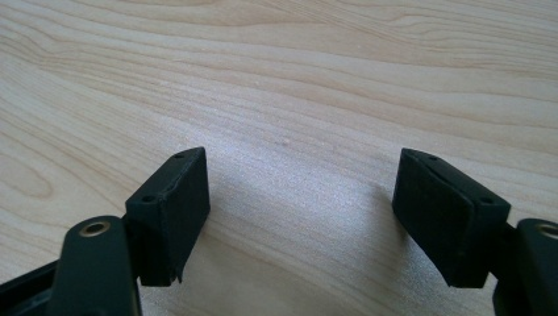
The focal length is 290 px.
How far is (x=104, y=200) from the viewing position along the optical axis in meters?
0.105

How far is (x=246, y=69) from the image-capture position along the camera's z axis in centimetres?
13.7

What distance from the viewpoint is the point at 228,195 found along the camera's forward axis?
0.106 meters

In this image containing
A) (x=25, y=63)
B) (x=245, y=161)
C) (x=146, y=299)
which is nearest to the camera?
(x=146, y=299)

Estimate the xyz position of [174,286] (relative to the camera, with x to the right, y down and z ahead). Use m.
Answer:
(-0.033, 0.041, 0.092)

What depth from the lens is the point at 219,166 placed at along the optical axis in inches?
4.42

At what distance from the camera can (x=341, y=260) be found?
96 mm

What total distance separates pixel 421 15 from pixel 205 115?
13.0cm

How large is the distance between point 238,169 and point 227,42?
7.3 centimetres

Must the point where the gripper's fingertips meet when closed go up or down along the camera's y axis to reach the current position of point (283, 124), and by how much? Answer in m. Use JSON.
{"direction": "up", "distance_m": 0.021}

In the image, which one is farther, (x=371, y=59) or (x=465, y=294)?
(x=371, y=59)

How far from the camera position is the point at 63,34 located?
0.487 feet

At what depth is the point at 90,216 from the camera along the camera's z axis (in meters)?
0.102

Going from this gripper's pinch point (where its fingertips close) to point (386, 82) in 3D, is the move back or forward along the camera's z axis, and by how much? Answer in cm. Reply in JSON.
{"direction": "forward", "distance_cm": 2.1}

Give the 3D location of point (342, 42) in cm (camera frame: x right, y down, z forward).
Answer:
(3.3, -5.9, 14.6)

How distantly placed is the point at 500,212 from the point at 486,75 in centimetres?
10.5

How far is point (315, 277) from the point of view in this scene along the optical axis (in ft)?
0.305

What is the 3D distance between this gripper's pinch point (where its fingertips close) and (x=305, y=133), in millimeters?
18

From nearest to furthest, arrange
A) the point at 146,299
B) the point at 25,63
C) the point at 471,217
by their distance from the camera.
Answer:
the point at 471,217 < the point at 146,299 < the point at 25,63

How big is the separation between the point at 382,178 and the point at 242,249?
5.8cm

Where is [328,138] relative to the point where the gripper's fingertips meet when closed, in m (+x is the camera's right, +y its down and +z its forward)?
(0.012, -0.014, 0.006)

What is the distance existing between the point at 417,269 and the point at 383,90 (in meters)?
0.077

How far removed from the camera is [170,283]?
0.217 ft

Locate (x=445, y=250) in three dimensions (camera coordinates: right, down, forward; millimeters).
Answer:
(40, 23, 69)

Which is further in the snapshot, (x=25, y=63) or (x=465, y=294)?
(x=25, y=63)

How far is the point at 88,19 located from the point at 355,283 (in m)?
0.184

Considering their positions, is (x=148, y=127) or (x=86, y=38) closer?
(x=148, y=127)
